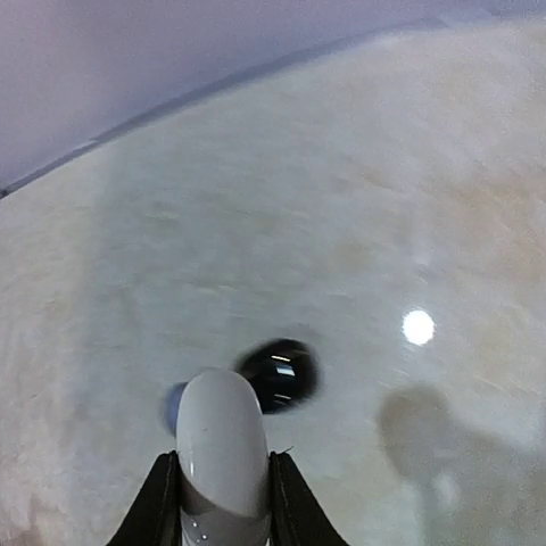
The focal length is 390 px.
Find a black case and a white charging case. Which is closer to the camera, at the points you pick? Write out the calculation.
Black case: at (279, 372), depth ≈ 23.5 cm
White charging case: at (221, 449), depth ≈ 8.8 cm
Compare the depths: 8.8 < 23.5
Answer: white charging case
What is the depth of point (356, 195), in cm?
24.8
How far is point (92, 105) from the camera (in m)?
0.425
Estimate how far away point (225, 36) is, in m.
0.294
